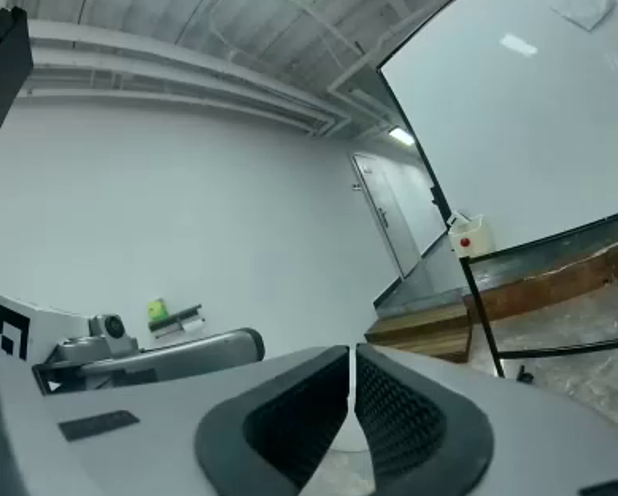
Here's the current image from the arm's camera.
I need to know which of the point at (212, 23) and the point at (370, 153) is farther from the camera.
The point at (370, 153).
The point at (235, 242) vs the point at (132, 259): how much deeper into the scene is the first?
Around 0.49 m.
Which is the more distant of the point at (269, 334) and the point at (388, 135)?
The point at (388, 135).
Between the point at (394, 158) and the point at (269, 334), how far is it?
Around 4.44 m.
How much distance separates the camera from the point at (394, 158)?
Around 4.66 m.
How far would I have to move to get from the point at (212, 23) to the point at (132, 259) in a straight line?
Around 1.68 m.
